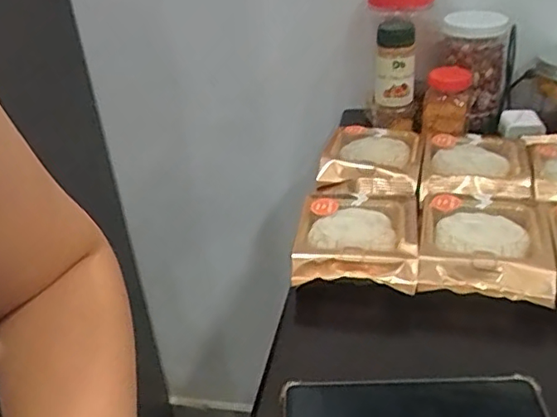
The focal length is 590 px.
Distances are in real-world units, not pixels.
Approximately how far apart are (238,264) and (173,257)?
0.154m

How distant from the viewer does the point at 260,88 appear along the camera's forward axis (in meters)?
0.962

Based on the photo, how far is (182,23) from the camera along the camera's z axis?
1.081 metres

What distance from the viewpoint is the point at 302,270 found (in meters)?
0.464

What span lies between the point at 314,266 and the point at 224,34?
0.670 meters

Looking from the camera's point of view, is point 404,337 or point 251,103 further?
point 251,103

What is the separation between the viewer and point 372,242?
475mm

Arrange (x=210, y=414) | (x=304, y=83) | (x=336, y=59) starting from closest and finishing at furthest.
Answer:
(x=336, y=59), (x=304, y=83), (x=210, y=414)

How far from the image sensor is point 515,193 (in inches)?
20.23

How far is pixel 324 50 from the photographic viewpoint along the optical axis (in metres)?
0.822

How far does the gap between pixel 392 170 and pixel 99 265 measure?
1.010 feet

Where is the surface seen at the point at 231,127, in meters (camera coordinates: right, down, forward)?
(-0.080, -0.138, 1.003)

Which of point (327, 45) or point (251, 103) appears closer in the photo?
point (327, 45)

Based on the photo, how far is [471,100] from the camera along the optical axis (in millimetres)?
690

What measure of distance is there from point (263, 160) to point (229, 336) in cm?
33.4

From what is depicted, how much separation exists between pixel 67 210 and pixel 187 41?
783mm

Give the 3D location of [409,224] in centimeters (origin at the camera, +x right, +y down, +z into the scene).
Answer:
(11.1, 1.4, 49.6)

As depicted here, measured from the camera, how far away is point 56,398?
28.8 cm

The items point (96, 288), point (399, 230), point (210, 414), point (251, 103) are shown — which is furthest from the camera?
point (210, 414)

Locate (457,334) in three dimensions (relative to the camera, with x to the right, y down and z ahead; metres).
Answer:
(0.138, 0.098, 0.453)

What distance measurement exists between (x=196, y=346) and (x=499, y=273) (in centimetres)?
78.7

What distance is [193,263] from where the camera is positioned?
106.8cm
